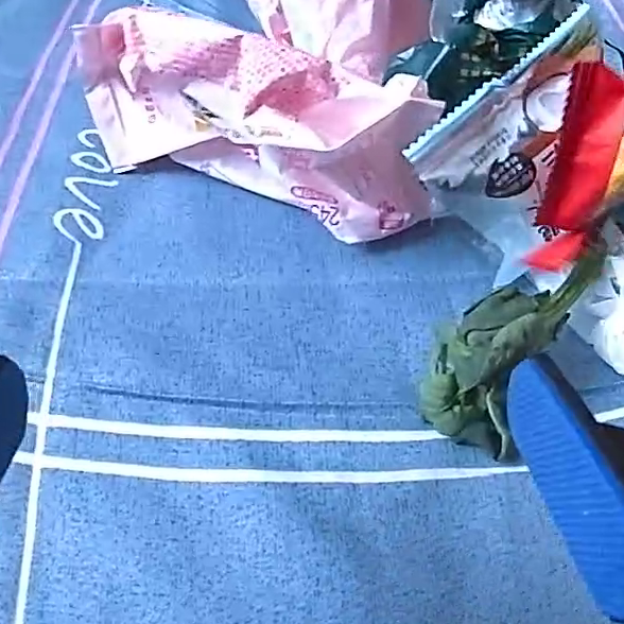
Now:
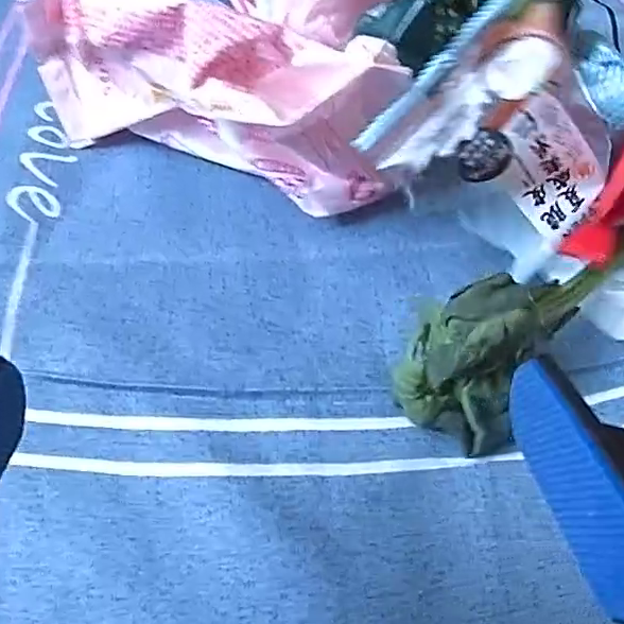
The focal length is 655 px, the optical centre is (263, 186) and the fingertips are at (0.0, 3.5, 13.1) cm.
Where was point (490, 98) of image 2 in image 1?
[528, 126]
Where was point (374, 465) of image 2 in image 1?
[401, 473]
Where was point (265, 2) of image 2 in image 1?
[304, 40]
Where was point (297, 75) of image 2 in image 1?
[340, 107]
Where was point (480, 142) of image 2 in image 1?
[510, 166]
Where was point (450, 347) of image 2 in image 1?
[473, 356]
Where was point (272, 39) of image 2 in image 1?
[320, 72]
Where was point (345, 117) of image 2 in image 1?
[379, 149]
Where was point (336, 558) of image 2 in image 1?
[366, 559]
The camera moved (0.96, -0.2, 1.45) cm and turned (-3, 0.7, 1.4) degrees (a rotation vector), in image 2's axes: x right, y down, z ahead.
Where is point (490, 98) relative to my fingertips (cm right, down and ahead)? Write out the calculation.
Same point in image 1: (528, 126)
Lens distortion: too large to triangulate
Depth by eye ≈ 17.1 cm
Right of the camera ≈ 6.2 cm
Down from the camera ≈ -2.4 cm
Offset = (right, down, depth) - fingertips = (6.2, -2.4, 17.1) - (0.0, 3.5, 13.1) = (6.2, -5.9, 4.0) cm
Between the fingers? no
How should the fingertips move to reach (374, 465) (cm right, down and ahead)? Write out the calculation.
Same point in image 1: (401, 473)
Lens distortion: too large to triangulate
Depth by eye ≈ 16.1 cm
Right of the camera ≈ 3.0 cm
Down from the camera ≈ 7.4 cm
Offset = (right, down, depth) - fingertips = (3.0, 7.4, 16.1) - (0.0, 3.5, 13.1) = (3.0, 3.9, 3.0) cm
Between the fingers? no
